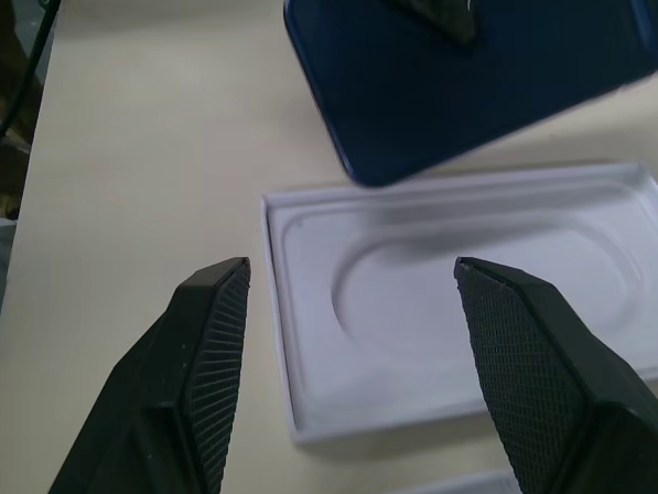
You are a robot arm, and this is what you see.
The point at <416, 487> has a depth from the camera of 0.135 meters.
The actual distance between the point at <619, 315> and the point at <300, 446> is close to 0.132 meters.
Of the point at <300, 446> and the point at <619, 315>, nearest the camera position is the point at <300, 446>.
Comparing how far the point at <351, 199> and the point at <326, 332> are from the camera, the farther is the point at <351, 199>.
Seen from the camera, of the point at <384, 246> and the point at <409, 450> the further one is the point at <384, 246>.
